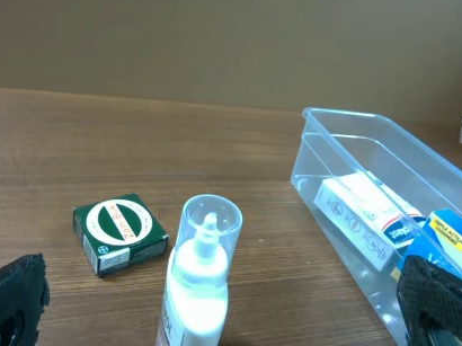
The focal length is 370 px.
the green box at (123, 237) broader than 4in
(Y/N)
Answer:
N
Which one is less deep in the scene, the bottle at (195, 301) or the container at (355, 142)?
Answer:
bottle
I want to know how far the green box at (123, 237) is from the camera. Measure in inches. Leave out the unit.
Answer:
12.1
